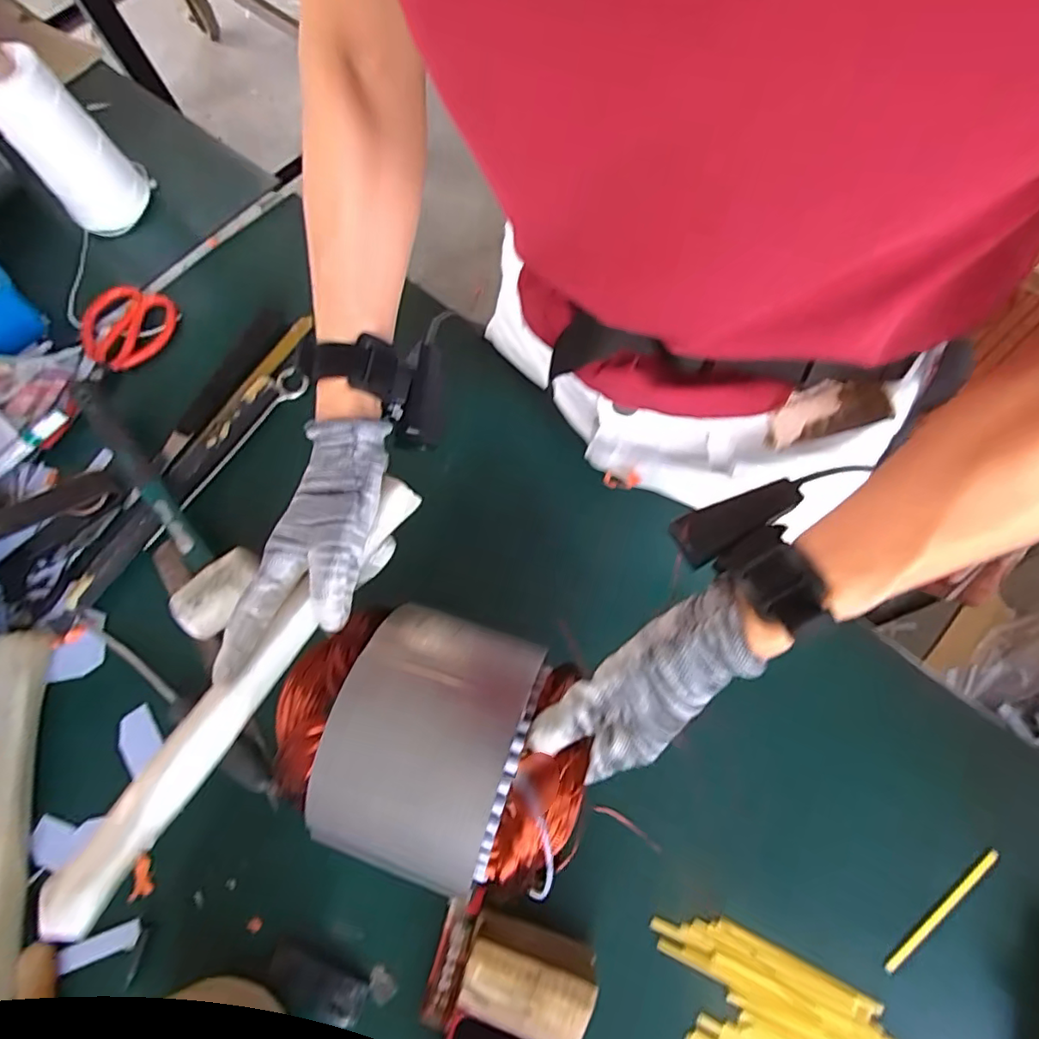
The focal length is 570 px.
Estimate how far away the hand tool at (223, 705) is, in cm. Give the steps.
Edge pixels: (398, 482), (40, 941)
Physical size parallel to the image plane ≈ 34.0 cm
Size in pixels = √((398 − 40)² + (941 − 482)²) = 582 px
Distance from the camera = focal length × physical size / size in pixels = 570 × 34.0 / 582 = 33.3 cm
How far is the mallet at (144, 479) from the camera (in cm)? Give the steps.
Edge pixels: (87, 381), (204, 641)
Physical size parallel to the image plane ≈ 25.7 cm
Size in pixels = √((204 − 87)² + (641 − 381)²) = 285 px
Distance from the camera = focal length × physical size / size in pixels = 570 × 25.7 / 285 = 51.4 cm
